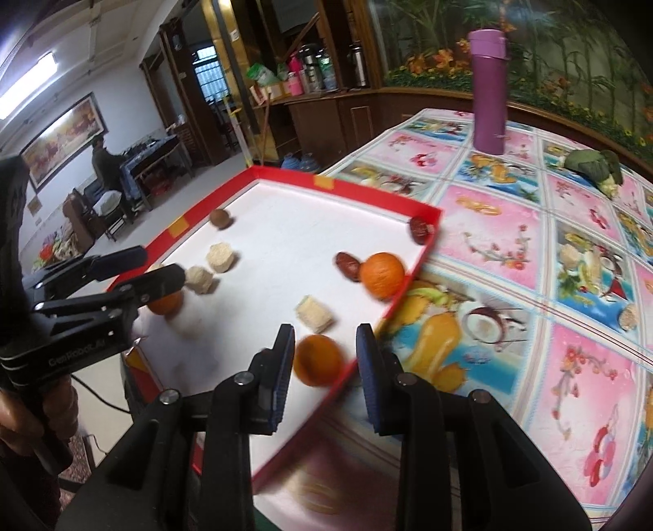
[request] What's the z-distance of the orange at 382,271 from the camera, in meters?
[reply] 0.163 meters
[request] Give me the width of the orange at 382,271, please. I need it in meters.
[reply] 0.030 meters
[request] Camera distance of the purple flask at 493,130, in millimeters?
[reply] 294 millimeters
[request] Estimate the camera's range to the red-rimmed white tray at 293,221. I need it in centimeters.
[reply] 25.9 centimeters
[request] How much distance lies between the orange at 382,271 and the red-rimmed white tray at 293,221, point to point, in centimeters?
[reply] 13.0 centimeters
